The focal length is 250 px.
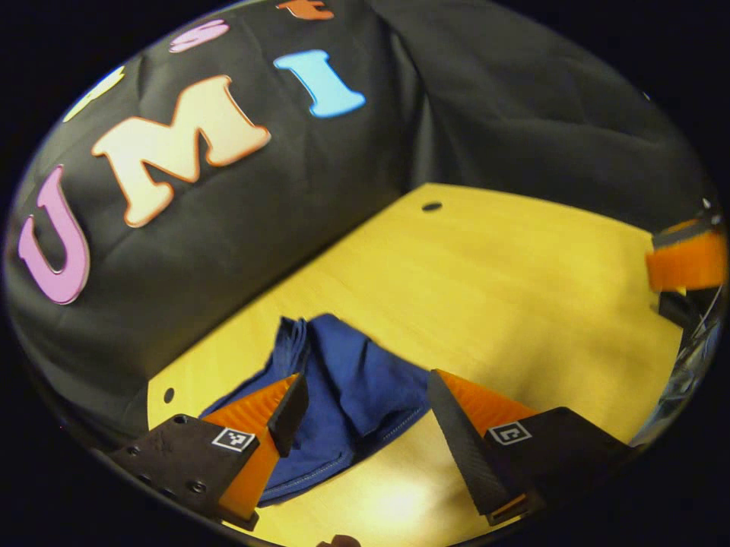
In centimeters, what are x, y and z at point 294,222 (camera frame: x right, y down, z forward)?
(-16.3, -13.4, 53.7)

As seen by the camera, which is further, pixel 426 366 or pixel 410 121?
pixel 410 121

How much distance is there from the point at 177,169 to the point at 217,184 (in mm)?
100

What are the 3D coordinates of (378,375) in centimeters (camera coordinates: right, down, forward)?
(1.4, 12.2, 23.5)

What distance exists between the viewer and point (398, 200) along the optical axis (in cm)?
68.5

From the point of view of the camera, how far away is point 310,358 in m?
0.28

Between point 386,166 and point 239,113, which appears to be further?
point 386,166

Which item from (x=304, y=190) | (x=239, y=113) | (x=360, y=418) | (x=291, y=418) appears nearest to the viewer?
(x=291, y=418)

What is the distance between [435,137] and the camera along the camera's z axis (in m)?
0.66

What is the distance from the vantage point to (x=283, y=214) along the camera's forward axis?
511mm

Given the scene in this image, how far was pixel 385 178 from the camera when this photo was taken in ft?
2.06

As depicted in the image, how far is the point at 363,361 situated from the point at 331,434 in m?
0.10

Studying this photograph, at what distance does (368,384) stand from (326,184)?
492 mm

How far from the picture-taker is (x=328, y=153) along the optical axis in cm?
50.4

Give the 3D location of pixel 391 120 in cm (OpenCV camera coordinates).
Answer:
(7.7, -49.4, 56.0)

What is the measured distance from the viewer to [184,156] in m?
0.32

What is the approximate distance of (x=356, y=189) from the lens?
23.24 inches

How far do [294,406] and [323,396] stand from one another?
13.1 centimetres

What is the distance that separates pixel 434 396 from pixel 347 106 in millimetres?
664

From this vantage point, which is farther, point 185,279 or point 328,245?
point 328,245

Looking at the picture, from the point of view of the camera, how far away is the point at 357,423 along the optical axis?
0.19 m

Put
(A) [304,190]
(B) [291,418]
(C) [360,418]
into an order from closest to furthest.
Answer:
(B) [291,418], (C) [360,418], (A) [304,190]

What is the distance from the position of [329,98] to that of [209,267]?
0.53m
